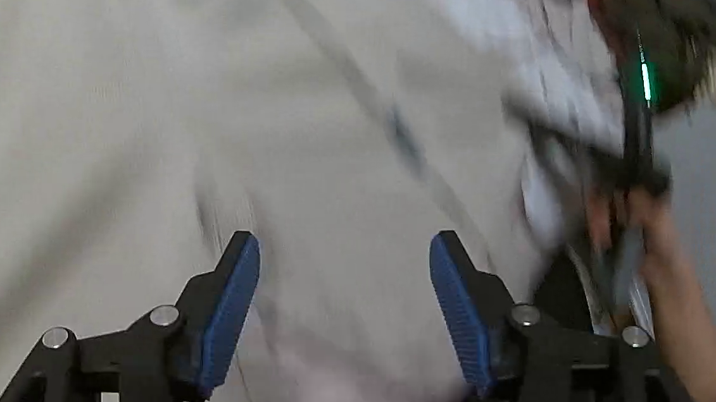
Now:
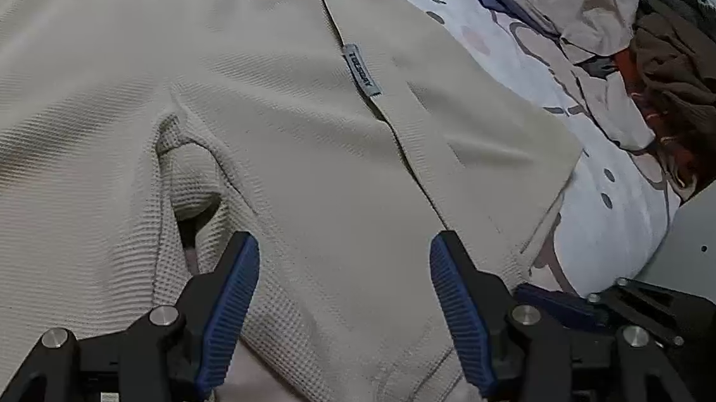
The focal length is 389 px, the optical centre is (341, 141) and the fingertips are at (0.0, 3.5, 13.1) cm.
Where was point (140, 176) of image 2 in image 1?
[177, 228]
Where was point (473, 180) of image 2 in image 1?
[457, 154]
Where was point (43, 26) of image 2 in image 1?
[23, 86]
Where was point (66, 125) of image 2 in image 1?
[92, 190]
